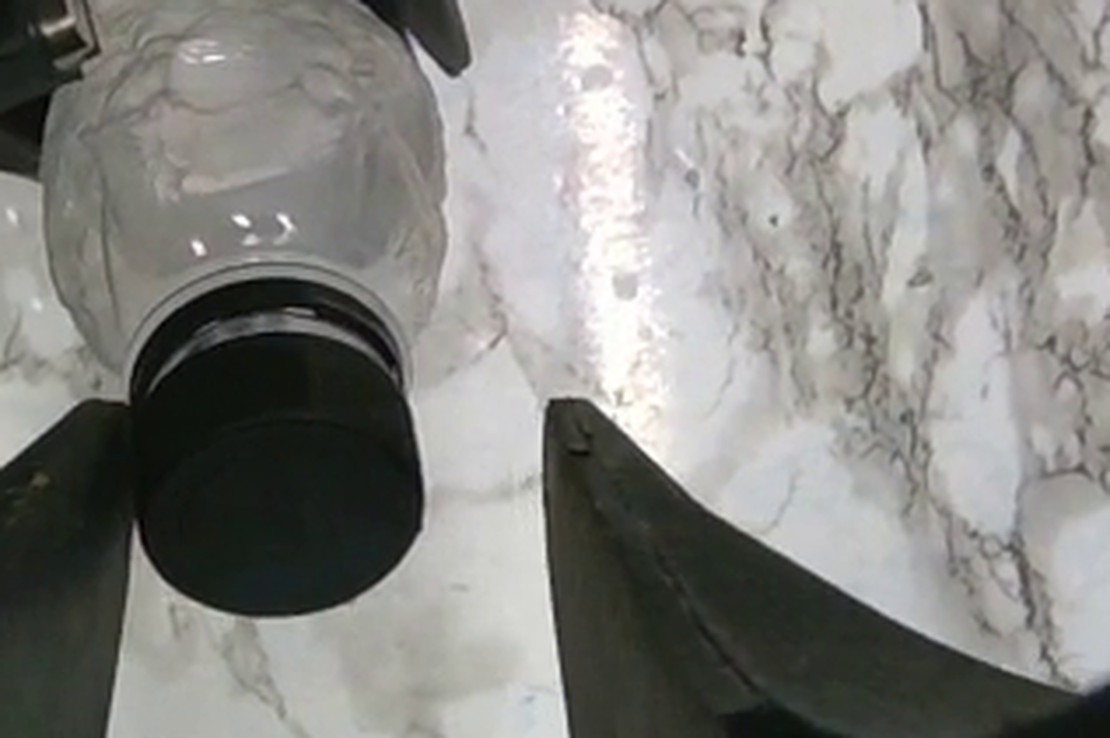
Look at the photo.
Could the robot's hand less easily wrap fully around the bottle seen at column 239, row 159 than around the black cap seen at column 281, row 473? Yes.
Should the robot plan a wider path for the black cap seen at column 281, row 473 than for the bottle seen at column 239, row 159? No.
Would you be wrong to say the bottle seen at column 239, row 159 is in neither the centre nor the right of the picture? No.
If a gradient fades the image to black at its top edge, which of the bottle seen at column 239, row 159 or the black cap seen at column 281, row 473 would be dimmed more? The bottle.
